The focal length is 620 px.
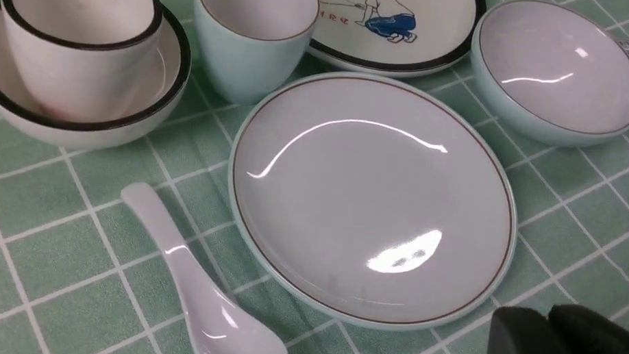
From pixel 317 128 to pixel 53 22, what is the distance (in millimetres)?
166

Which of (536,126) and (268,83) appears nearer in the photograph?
(268,83)

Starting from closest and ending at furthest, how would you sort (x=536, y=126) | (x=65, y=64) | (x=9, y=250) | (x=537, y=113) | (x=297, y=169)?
(x=65, y=64)
(x=9, y=250)
(x=297, y=169)
(x=536, y=126)
(x=537, y=113)

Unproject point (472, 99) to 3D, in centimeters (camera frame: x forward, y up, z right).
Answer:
(47.0, 5.8, 11.8)

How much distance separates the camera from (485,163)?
0.41m

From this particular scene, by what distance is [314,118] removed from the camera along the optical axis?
404 millimetres

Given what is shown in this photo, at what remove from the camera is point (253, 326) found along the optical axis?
315 millimetres

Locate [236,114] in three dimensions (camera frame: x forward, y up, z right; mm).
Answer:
(406, 41, -52)

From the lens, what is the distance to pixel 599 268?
1.340 ft

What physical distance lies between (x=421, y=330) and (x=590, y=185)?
19.5 centimetres

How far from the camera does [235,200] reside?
34.7 centimetres

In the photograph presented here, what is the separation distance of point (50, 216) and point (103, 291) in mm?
54

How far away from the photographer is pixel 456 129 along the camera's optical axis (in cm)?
42.1

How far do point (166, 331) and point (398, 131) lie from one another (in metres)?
0.20

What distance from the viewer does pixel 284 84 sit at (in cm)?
42.9

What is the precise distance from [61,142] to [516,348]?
0.28 meters

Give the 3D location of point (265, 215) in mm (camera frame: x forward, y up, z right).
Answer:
(356, -22, -28)

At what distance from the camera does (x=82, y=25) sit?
1.130 ft

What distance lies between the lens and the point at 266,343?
12.13 inches

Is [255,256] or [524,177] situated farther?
[524,177]

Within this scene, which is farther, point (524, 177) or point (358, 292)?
point (524, 177)

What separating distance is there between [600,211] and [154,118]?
308mm

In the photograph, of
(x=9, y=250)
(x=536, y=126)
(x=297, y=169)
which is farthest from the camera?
(x=536, y=126)
